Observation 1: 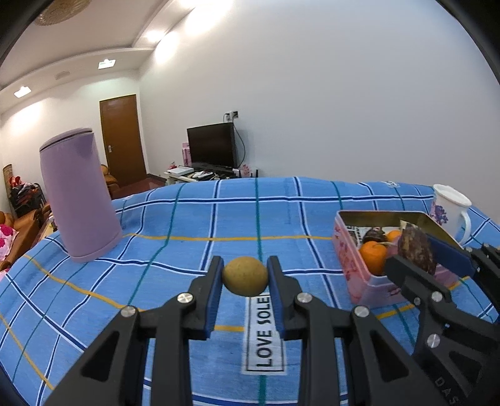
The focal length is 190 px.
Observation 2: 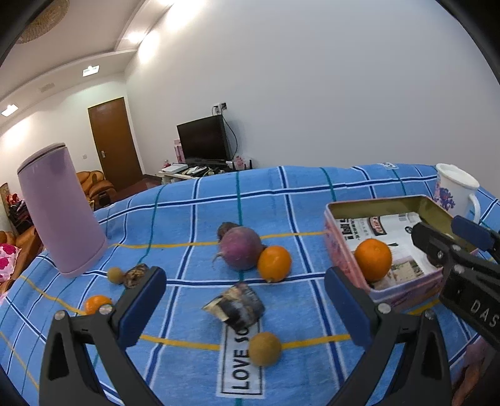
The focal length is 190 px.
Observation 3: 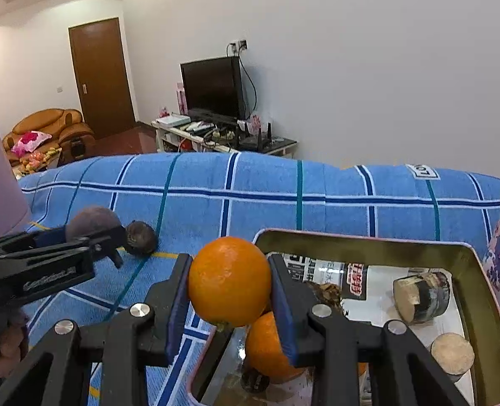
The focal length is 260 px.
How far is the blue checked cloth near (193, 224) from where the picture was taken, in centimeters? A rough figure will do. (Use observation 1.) 33 cm
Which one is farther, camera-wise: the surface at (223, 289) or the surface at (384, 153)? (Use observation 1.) The surface at (384, 153)
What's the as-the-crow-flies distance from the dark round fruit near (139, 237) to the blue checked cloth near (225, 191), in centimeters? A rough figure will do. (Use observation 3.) 11 cm
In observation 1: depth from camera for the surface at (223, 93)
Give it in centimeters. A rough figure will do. 168 cm
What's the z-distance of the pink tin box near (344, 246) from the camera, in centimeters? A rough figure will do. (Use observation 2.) 17 cm
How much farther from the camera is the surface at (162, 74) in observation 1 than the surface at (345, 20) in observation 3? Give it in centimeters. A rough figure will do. 140 cm
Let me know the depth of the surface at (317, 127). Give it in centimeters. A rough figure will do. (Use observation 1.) 120 cm
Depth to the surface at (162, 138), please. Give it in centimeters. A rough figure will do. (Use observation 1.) 294 cm
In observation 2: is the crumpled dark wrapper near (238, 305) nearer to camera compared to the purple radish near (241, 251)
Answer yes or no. Yes
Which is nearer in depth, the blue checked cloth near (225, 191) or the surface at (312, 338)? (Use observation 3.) The surface at (312, 338)
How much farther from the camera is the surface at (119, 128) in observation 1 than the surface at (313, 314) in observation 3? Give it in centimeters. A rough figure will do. 315 cm
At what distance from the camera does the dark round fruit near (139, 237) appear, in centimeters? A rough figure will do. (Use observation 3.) 25 cm
